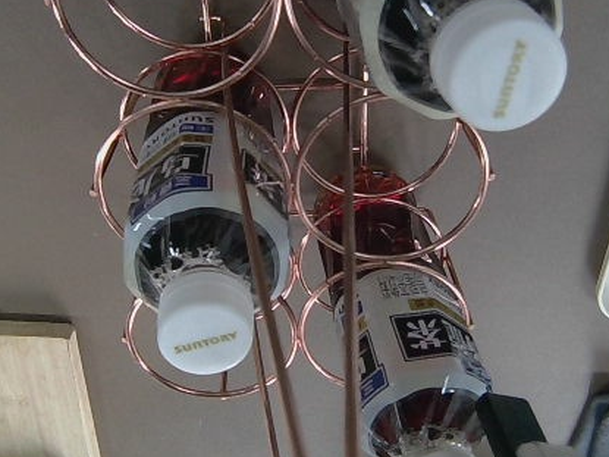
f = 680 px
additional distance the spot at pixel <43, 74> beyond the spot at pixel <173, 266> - 14 cm.
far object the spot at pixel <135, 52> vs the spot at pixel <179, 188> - The spot at pixel <135, 52>.
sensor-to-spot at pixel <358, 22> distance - 23 cm.
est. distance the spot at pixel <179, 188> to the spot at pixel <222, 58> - 13 cm.
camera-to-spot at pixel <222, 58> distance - 37 cm.
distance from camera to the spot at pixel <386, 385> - 30 cm.
